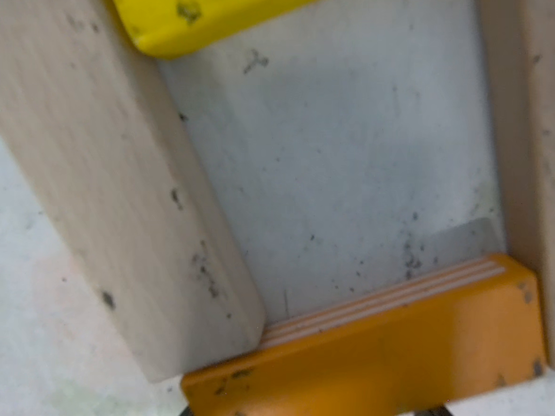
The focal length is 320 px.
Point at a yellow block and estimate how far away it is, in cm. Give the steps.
Location: (438, 340)
Opposite edges: (192, 410), (539, 309)
Span in the image = √((539 - 192)² + (410 - 309)²) = 361 px
Real span ≈ 8.5 cm
Distance from the camera = focal length · real span / span in the image = 320 · 8.5 / 361 = 7.5 cm
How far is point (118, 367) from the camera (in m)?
0.093
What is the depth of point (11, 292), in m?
0.086
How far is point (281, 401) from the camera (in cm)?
7.8
